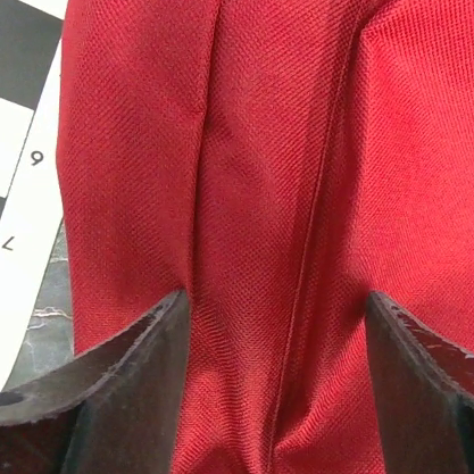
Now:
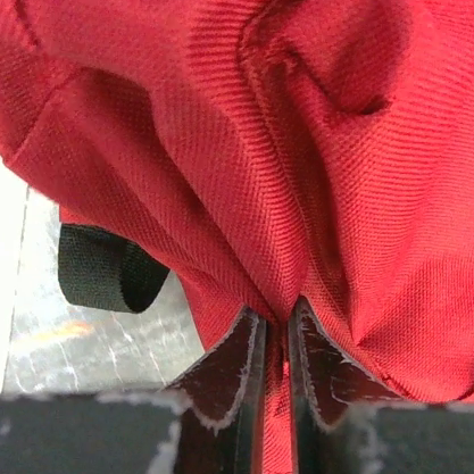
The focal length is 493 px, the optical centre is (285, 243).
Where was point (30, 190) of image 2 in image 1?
out of view
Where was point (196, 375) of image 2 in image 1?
on the gripper
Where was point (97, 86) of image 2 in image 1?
out of view
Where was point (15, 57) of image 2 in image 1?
out of view
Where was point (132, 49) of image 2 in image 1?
out of view
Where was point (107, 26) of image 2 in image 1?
out of view
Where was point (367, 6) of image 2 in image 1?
out of view
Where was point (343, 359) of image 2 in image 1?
on the gripper
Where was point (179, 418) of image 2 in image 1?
on the gripper
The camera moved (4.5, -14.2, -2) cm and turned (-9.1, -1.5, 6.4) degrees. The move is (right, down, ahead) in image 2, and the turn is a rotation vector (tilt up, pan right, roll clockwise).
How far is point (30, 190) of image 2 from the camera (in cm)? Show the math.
Same point in image 1: out of view, so can't triangulate
Depth ≈ 18.4 cm
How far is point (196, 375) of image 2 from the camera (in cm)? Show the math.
Same point in image 1: it moves with the camera, so can't triangulate
Depth ≈ 8.6 cm
